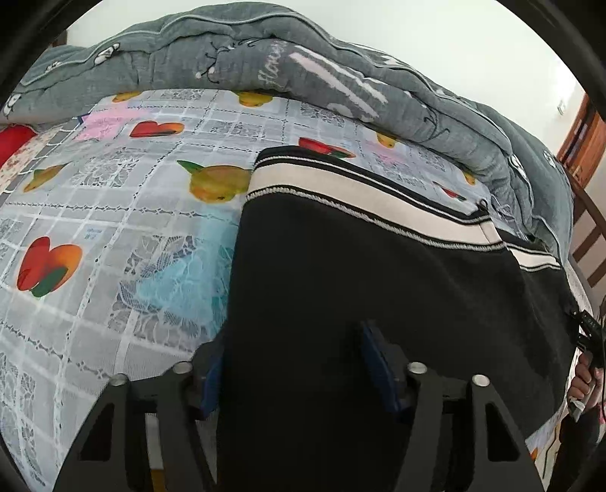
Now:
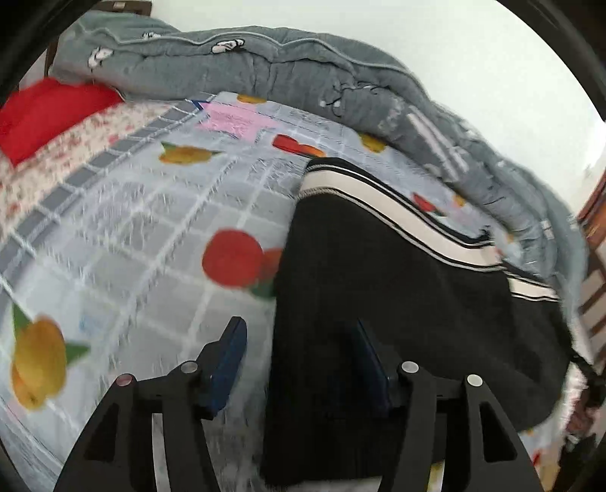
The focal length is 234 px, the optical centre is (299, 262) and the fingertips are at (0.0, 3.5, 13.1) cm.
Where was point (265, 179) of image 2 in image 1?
[85, 176]
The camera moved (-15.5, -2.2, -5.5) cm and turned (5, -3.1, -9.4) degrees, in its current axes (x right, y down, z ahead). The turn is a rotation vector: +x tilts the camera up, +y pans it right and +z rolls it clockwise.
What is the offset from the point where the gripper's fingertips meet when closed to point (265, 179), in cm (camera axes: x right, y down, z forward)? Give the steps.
In image 1: (85, 176)
Lens distortion: too large to triangulate
Depth by eye ≈ 22.0 cm
Right of the camera ≈ -3.4 cm
Down from the camera ≈ -8.3 cm
From the fingertips = (right, down, depth) - fingertips = (-3.4, -8.3, 22.0) - (0.0, 3.5, 13.1) = (-3.4, -11.8, 8.9) cm
Is that point where the fingertips would close? no
